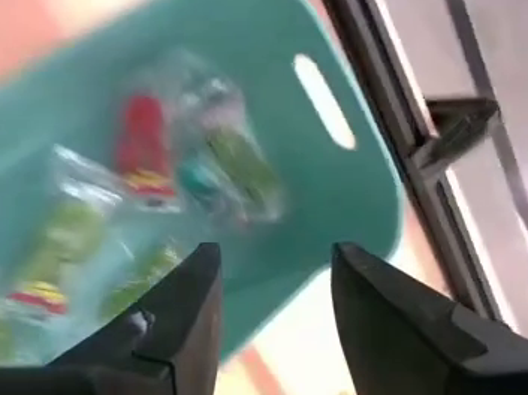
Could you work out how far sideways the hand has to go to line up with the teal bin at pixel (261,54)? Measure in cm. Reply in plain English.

With respect to the gripper tips, the lateral displacement of the teal bin at pixel (261,54) is 0.3 cm left.

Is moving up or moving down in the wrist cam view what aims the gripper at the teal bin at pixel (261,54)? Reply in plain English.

In the wrist camera image, pointing straight at the teal bin at pixel (261,54) requires the gripper to move up.

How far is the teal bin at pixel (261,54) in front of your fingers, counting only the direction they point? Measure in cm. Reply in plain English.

The forward distance from the fingertips along the tool axis to the teal bin at pixel (261,54) is 13.1 cm.

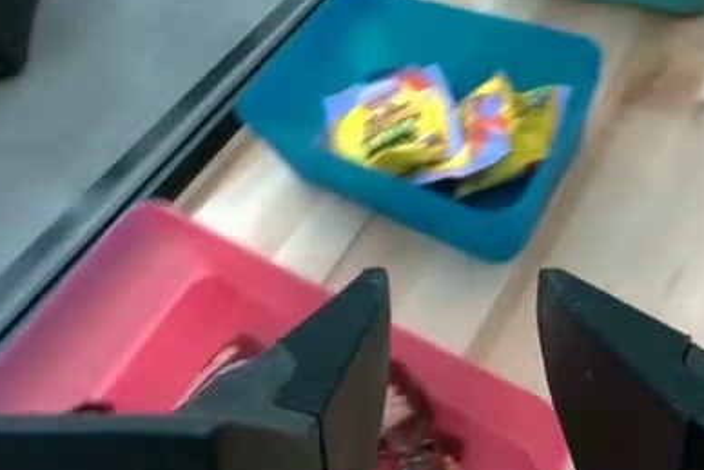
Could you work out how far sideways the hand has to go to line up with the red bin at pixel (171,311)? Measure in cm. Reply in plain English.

With respect to the gripper tips, the lateral displacement of the red bin at pixel (171,311) is 15.6 cm left.

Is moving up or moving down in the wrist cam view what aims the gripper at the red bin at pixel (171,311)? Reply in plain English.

In the wrist camera image, pointing straight at the red bin at pixel (171,311) requires the gripper to move down.

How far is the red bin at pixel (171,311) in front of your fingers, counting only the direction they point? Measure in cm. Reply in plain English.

The forward distance from the fingertips along the tool axis to the red bin at pixel (171,311) is 21.0 cm.

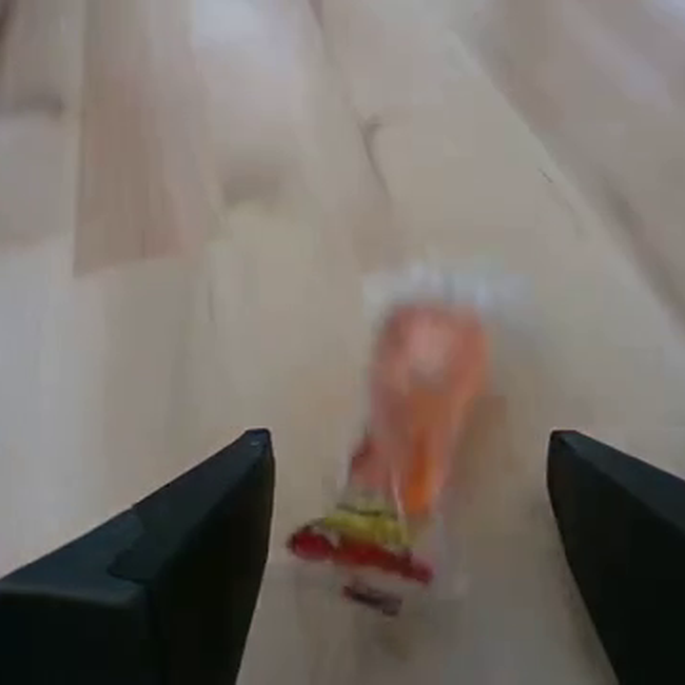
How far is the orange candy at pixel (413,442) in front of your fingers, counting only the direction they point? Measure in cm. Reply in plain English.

The forward distance from the fingertips along the tool axis to the orange candy at pixel (413,442) is 0.6 cm.

